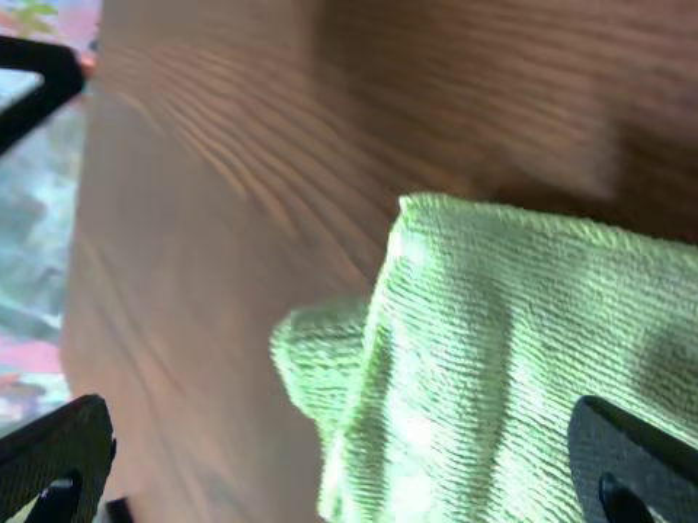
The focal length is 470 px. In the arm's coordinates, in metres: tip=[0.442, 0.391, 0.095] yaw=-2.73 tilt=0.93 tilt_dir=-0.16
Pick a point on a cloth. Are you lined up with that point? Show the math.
Cloth: pixel (532, 310)
Going straight down, the gripper lands at: (476, 389)
Error right in the picture: about 0.013 m
Error up in the picture: about 0.022 m
Picture right, in the arm's axes = (cos(yaw), sin(yaw)) = (cos(-2.73), sin(-2.73)) = (-0.916, -0.400)
Picture up, in the arm's axes = (-sin(yaw), cos(yaw)) = (0.400, -0.916)
Move = error right * picture right + error up * picture up = 0.013 * (-0.916, -0.400) + 0.022 * (0.400, -0.916) = (-0.003, -0.025) m
Goal = tip + move = (0.442, 0.391) + (-0.003, -0.025) = (0.439, 0.366) m
Distance to move = sqrt((-0.003)^2 + (-0.025)^2) = 0.025 m
Lined up (within 0.02 m)? 0.025 >= 0.02, so no
